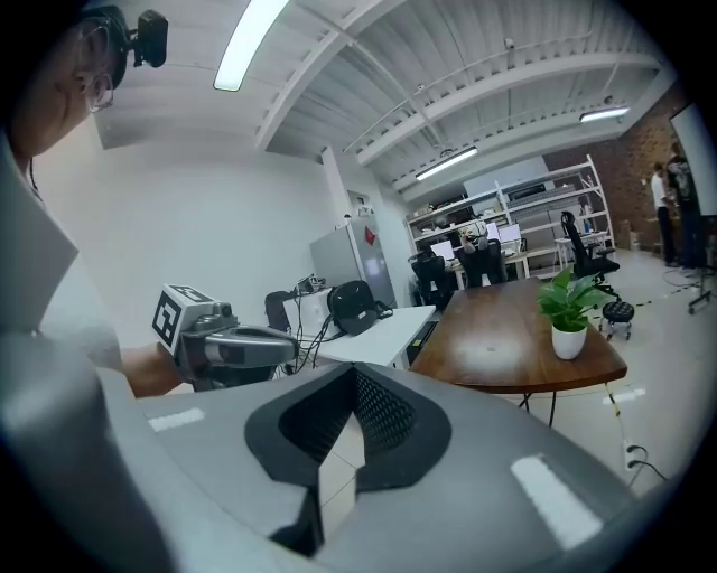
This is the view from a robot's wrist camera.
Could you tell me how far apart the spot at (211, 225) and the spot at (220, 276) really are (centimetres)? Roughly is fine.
45

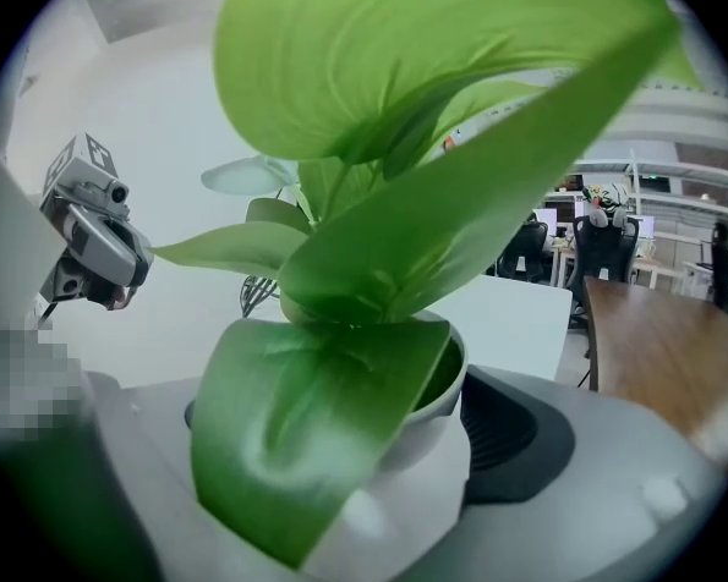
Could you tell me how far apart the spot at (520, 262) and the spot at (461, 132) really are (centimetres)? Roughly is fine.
144

